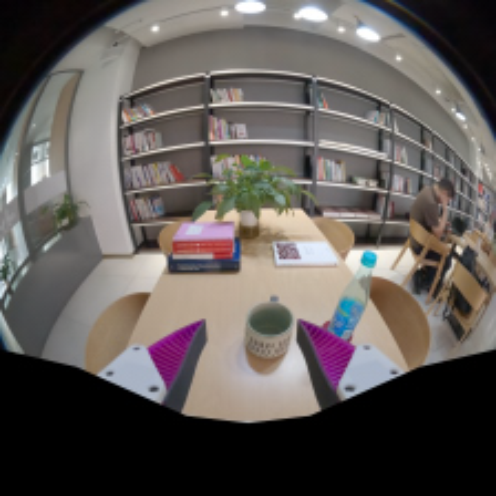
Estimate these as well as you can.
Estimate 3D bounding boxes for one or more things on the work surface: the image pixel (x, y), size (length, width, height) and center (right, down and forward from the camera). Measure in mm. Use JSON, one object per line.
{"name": "ceramic mug", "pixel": [269, 326], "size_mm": [104, 95, 91], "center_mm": [45, 178, 381]}

